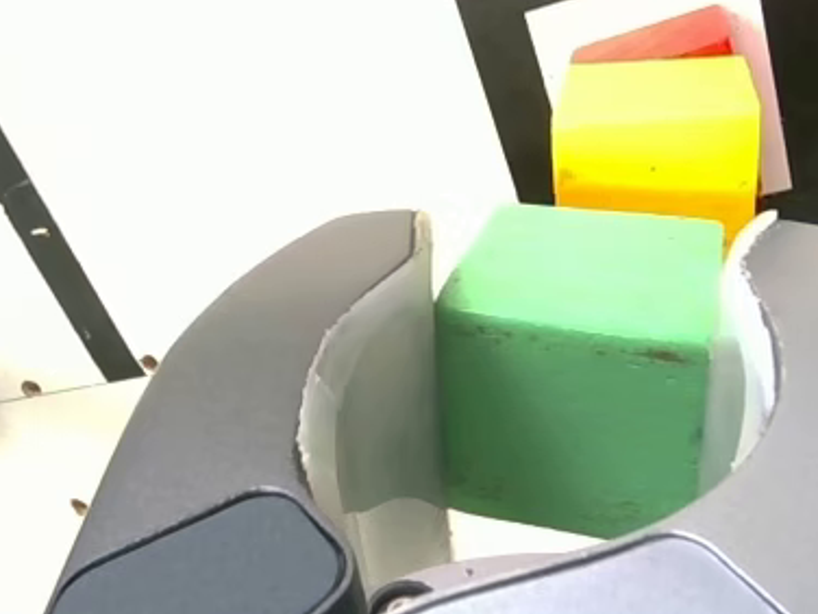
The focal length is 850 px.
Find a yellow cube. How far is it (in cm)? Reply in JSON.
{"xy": [649, 136], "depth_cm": 16.8}
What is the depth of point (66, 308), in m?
0.34
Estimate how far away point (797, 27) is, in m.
0.23
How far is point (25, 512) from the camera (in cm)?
40.6
